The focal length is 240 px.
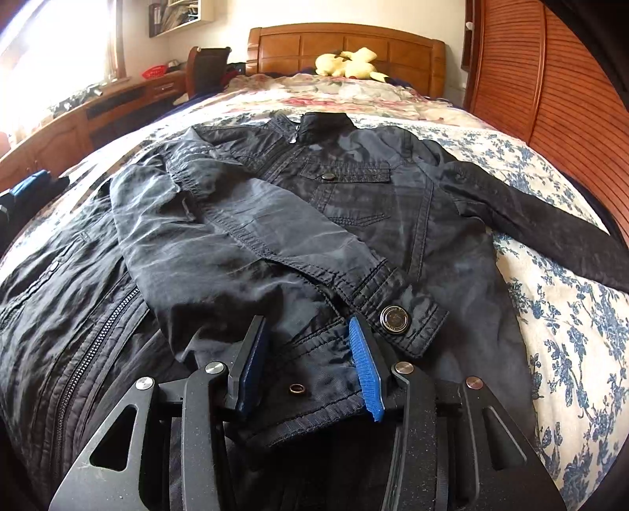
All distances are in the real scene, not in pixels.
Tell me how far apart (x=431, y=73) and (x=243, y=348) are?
6.325ft

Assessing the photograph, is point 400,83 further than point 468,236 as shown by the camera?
Yes

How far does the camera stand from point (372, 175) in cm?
27.8

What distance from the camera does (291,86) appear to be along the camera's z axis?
43.69 inches

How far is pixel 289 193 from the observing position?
0.702 feet

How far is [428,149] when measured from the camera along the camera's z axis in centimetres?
27.8

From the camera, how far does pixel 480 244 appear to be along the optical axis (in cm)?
17.2

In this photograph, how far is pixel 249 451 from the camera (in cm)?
7.0

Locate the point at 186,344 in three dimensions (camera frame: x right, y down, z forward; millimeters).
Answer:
(-59, 40, 102)

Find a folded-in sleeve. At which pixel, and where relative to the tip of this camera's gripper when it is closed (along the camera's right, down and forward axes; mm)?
(244,252), offset (-43, -42, 26)

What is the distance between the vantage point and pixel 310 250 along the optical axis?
6.08 inches

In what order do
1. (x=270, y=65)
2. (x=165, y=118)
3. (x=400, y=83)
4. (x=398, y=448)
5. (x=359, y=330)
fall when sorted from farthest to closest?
(x=270, y=65), (x=400, y=83), (x=165, y=118), (x=359, y=330), (x=398, y=448)

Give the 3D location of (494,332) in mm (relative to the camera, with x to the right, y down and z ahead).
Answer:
(113, 44, 110)

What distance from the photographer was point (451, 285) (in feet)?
0.473

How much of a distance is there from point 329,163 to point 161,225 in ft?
0.745

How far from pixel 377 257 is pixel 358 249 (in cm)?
1.3

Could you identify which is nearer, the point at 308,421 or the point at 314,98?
the point at 308,421

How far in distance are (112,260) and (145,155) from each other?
0.909 feet
